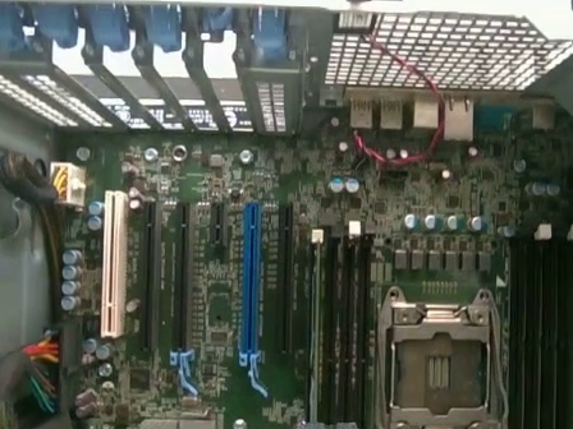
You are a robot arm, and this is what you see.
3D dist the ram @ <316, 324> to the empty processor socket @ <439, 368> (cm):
8
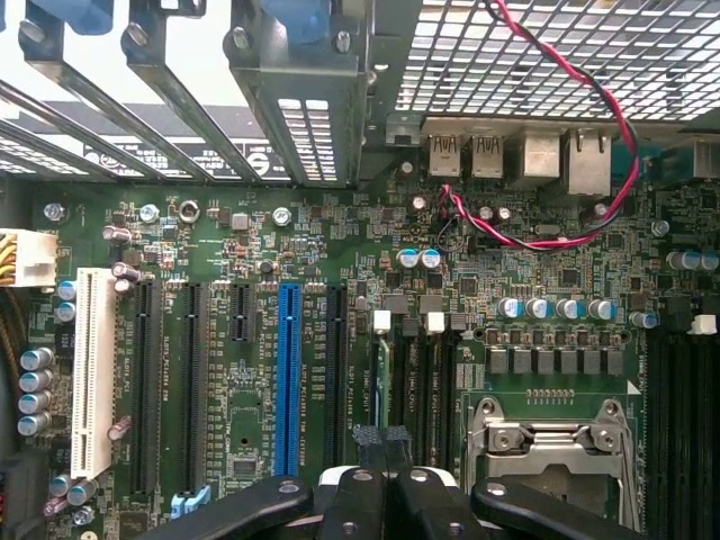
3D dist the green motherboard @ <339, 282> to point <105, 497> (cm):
14
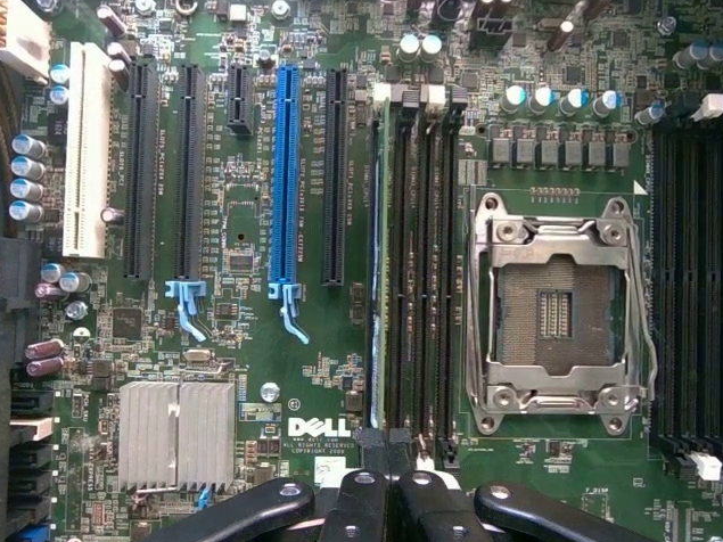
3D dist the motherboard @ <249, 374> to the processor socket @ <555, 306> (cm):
13
